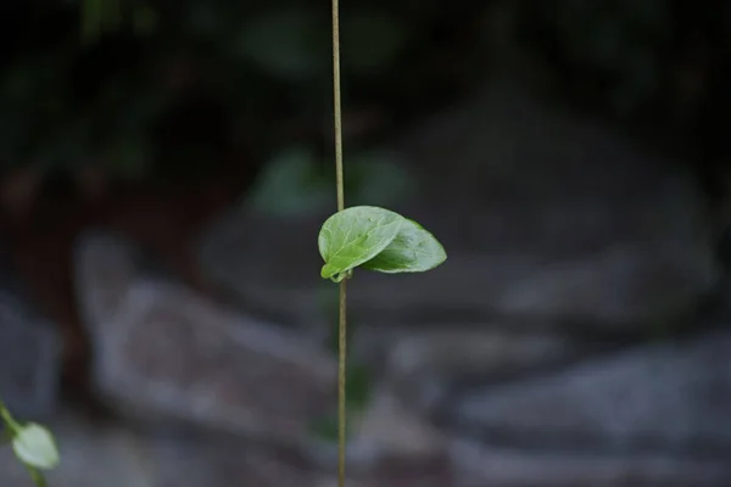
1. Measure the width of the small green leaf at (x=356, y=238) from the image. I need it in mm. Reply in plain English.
The small green leaf at (x=356, y=238): about 23 mm.
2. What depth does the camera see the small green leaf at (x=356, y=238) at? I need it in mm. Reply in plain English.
Roughly 547 mm.
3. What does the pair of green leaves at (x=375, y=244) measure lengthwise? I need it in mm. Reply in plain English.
Looks like 51 mm.
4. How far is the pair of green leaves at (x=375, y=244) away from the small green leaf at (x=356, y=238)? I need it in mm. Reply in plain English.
Close to 10 mm.
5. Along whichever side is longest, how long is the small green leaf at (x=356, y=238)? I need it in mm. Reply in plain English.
Somewhere around 38 mm.
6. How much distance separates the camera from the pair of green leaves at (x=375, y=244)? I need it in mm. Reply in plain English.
It's roughly 541 mm from the lens.
